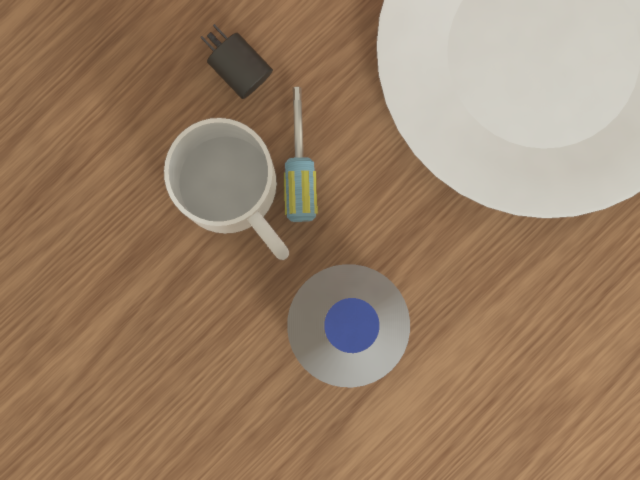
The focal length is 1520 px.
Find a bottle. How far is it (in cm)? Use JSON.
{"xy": [348, 325], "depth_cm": 82.1}
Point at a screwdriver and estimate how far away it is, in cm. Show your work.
Location: (299, 173)
Edge pixels: (296, 87), (301, 221)
Size in the image = √((301 − 296)² + (221 − 87)²) = 134 px
True size ≈ 10.0 cm
Distance from the camera = focal length × true size / size in the image = 1520 × 10.0 / 134 = 113.4 cm
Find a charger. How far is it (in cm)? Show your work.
Location: (237, 63)
Edge pixels: (217, 73), (248, 44)
Size in the image = √((248 − 217)² + (73 − 44)²) = 42 px
True size ≈ 3.2 cm
Distance from the camera = focal length × true size / size in the image = 1520 × 3.2 / 42 = 115.8 cm
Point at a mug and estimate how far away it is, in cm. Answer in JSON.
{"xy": [223, 179], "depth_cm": 112.4}
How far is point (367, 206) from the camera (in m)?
1.13
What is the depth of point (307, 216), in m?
1.10
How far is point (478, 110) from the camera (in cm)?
112.6
